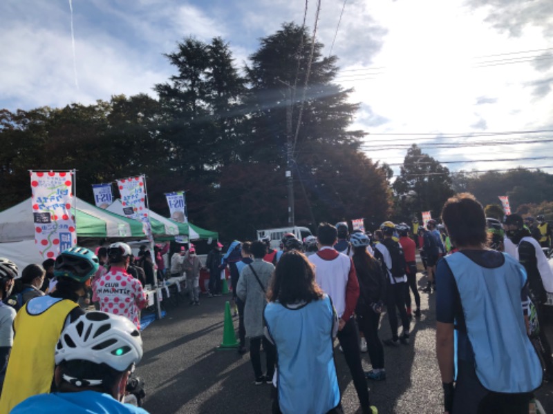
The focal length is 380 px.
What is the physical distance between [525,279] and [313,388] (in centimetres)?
142

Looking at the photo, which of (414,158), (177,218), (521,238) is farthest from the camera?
(414,158)

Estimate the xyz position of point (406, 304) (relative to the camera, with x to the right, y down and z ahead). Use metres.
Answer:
(2.55, 1.92, 7.38)

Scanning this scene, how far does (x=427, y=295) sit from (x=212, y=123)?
2579 cm

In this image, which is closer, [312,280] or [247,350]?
[312,280]

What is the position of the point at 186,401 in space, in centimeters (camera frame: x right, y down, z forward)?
(-112, 242, 468)

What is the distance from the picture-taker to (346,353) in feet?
12.3

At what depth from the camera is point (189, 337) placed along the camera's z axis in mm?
7969

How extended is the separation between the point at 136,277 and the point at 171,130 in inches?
1030

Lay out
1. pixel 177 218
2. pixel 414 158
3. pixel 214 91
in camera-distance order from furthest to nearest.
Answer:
1. pixel 414 158
2. pixel 214 91
3. pixel 177 218

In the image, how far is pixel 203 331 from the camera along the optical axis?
8.39 metres

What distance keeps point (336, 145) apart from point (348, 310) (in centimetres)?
2743

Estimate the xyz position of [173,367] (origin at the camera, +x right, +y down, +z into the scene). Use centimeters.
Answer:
(-164, 257, 603)

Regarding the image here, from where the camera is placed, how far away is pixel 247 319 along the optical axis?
16.8ft

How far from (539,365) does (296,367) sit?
1.36 m

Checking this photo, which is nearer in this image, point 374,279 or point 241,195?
point 374,279

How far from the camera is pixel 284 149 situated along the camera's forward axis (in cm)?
2744

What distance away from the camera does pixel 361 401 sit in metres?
3.71

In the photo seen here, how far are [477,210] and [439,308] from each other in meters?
0.65

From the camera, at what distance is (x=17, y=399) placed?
6.88ft

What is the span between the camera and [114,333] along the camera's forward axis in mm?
1444

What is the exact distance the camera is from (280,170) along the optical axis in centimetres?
2908

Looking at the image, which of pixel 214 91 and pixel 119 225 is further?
pixel 214 91
